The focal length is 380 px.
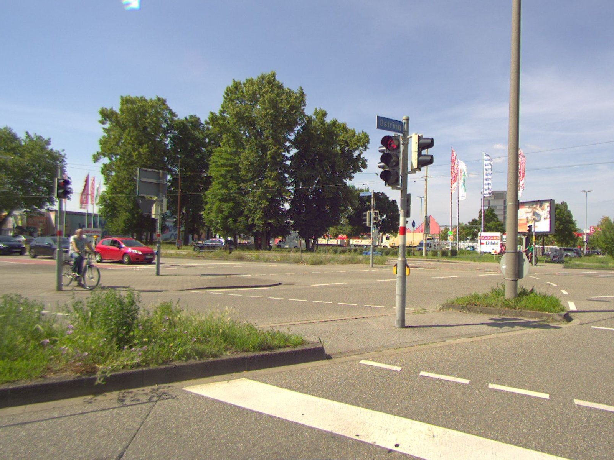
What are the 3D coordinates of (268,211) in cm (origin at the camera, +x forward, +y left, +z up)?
(4770, 475, 218)

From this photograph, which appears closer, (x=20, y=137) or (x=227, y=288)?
(x=227, y=288)

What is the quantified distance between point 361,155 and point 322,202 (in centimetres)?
836

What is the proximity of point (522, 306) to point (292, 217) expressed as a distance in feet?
142

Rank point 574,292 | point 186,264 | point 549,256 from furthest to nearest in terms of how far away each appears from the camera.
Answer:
point 549,256 → point 186,264 → point 574,292

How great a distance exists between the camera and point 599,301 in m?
8.83

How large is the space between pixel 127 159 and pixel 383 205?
125ft

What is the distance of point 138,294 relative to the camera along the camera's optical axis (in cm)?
1004

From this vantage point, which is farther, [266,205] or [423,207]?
[266,205]

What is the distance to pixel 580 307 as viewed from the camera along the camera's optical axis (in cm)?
784

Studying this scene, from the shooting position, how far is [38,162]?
252 feet

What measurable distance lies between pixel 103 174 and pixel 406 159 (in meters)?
69.3

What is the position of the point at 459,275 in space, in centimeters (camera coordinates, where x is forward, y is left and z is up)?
(1529, -632, -182)

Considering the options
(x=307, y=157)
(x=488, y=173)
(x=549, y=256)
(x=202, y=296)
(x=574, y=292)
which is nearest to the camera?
(x=202, y=296)

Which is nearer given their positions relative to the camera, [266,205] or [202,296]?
[202,296]

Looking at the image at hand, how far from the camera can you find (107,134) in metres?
57.5

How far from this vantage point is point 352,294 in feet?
33.3

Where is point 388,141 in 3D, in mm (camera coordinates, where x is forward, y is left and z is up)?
(6175, -1340, 1400)

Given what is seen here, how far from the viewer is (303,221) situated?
168 feet

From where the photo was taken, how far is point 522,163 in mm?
38086

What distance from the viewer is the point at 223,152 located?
168 ft

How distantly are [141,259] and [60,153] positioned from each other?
7023 centimetres

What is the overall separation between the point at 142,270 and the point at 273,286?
7.87 meters
